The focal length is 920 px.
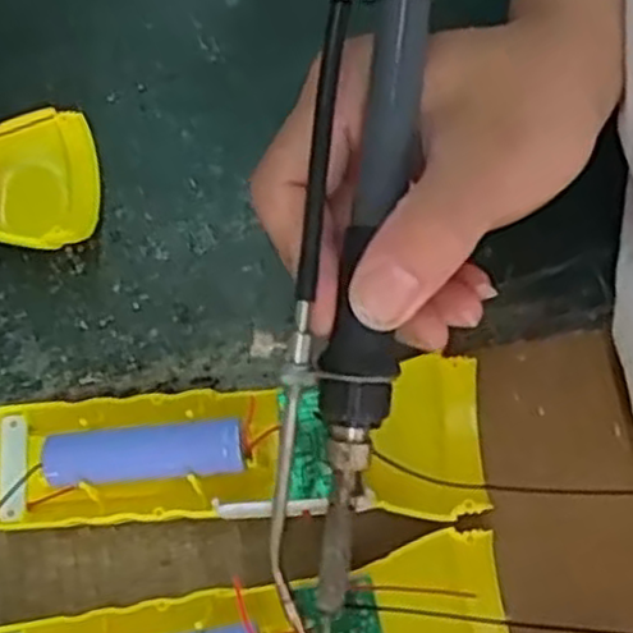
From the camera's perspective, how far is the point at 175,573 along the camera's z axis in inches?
11.77

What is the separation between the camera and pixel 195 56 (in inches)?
14.67

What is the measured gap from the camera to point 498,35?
27.2 cm

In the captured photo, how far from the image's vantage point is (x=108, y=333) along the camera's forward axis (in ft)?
1.094

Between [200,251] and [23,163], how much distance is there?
71mm

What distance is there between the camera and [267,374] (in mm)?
328

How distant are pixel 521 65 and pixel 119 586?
0.200 m

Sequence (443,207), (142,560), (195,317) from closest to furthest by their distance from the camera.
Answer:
(443,207) < (142,560) < (195,317)

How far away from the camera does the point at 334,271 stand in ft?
0.818

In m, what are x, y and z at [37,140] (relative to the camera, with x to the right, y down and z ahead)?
(-0.099, -0.062, 0.327)

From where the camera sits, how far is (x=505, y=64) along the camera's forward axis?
0.258 m

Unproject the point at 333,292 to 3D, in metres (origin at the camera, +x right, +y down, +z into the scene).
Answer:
(0.004, -0.006, 0.249)

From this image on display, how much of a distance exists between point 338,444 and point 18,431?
119mm

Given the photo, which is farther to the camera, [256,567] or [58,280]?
[58,280]

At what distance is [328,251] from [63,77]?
0.170 m

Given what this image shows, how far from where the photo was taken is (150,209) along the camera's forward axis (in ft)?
1.146

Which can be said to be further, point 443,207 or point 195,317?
point 195,317

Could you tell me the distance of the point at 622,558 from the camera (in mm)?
304

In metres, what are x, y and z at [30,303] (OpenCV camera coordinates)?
(-0.106, -0.005, 0.335)

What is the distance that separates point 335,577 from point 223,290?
128mm

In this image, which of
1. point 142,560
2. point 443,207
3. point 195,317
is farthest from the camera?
point 195,317

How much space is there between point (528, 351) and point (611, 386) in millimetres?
31

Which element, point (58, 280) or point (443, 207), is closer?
point (443, 207)
